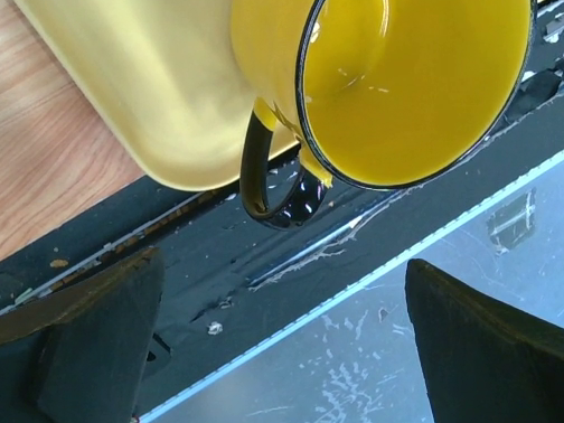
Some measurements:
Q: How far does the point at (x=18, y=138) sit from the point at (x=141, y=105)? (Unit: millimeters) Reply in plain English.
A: Roughly 52 mm in a straight line.
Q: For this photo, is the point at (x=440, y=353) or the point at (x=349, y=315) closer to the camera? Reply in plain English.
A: That would be the point at (x=440, y=353).
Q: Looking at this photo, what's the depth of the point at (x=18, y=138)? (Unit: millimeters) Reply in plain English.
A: The depth is 183 mm.
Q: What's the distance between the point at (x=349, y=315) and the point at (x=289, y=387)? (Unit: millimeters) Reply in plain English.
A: Approximately 80 mm.
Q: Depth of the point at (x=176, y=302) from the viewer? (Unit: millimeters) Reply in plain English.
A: The point at (x=176, y=302) sits about 262 mm away.
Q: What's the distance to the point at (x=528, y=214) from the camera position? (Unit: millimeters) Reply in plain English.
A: Maybe 350 mm.
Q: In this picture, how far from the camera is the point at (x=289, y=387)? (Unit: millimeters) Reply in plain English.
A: 350 mm, roughly.
